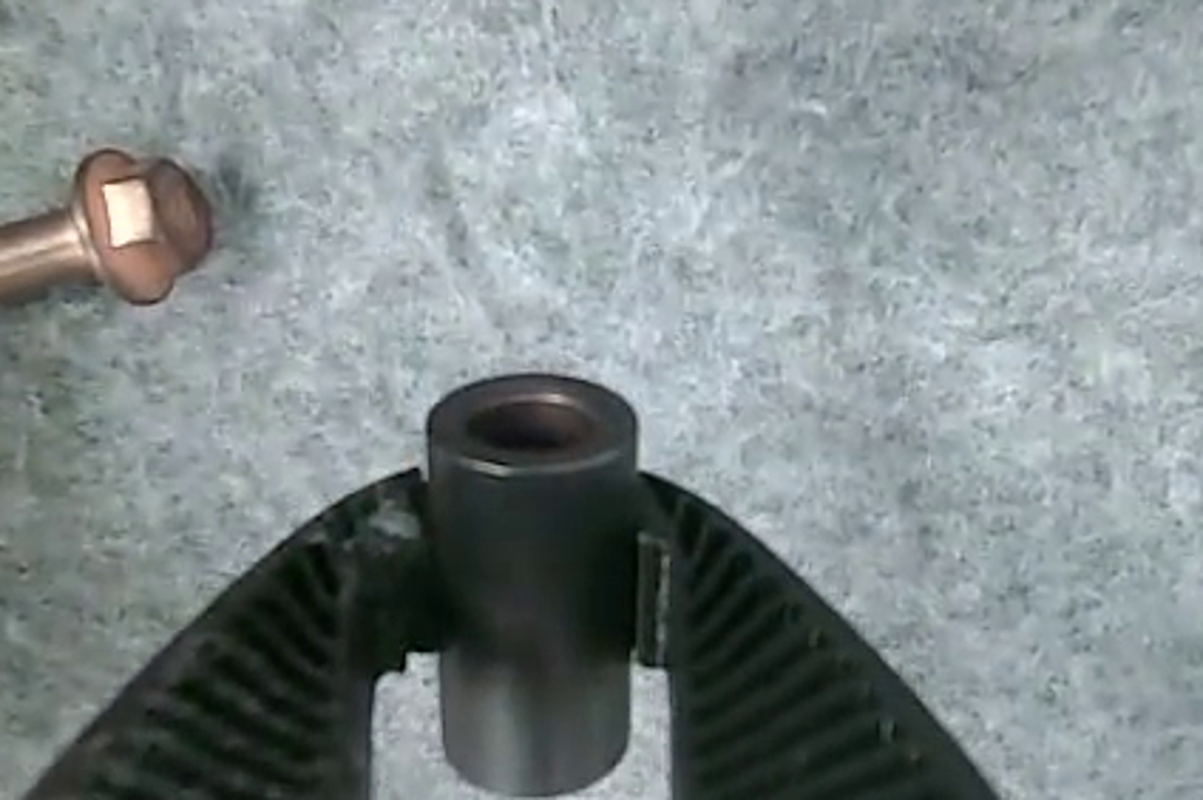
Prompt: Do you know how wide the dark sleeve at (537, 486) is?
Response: 1.9 cm.

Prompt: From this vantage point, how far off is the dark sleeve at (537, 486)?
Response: 11.5 cm.

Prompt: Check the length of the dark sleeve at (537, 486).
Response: 4.3 cm.

